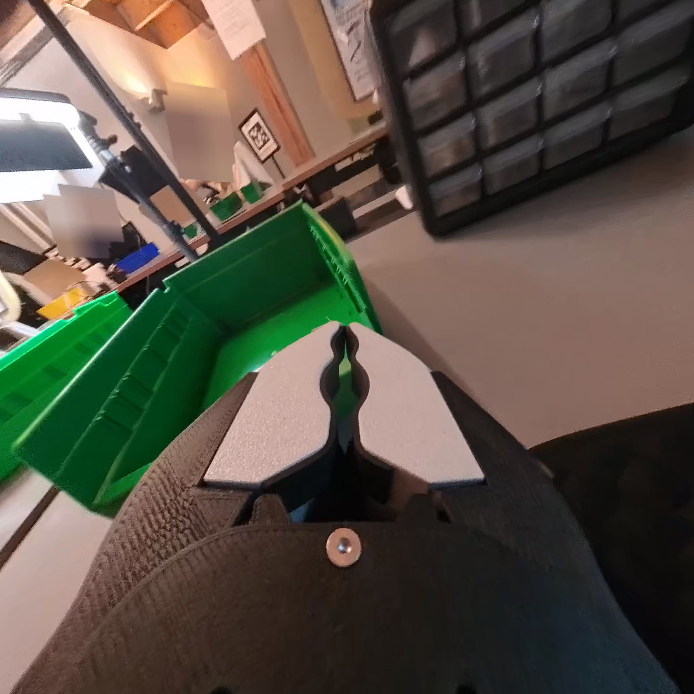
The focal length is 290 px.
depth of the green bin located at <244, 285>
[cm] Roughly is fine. Approximately 41cm
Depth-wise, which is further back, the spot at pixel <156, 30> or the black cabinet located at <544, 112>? The spot at pixel <156, 30>
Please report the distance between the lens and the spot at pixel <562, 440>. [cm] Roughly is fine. Approximately 13cm
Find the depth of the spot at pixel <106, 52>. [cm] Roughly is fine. Approximately 360cm
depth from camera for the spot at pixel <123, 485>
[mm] Approximately 177mm
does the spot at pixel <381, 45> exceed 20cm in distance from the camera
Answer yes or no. Yes
